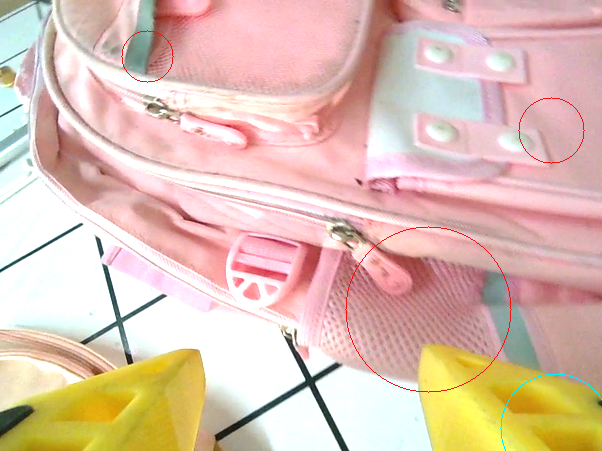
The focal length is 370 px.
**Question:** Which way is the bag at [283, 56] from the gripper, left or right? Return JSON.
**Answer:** {"value": "left"}

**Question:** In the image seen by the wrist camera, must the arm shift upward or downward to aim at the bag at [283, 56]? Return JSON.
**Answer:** {"value": "up"}

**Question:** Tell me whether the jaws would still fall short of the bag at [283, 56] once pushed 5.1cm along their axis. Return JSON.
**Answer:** {"value": true}

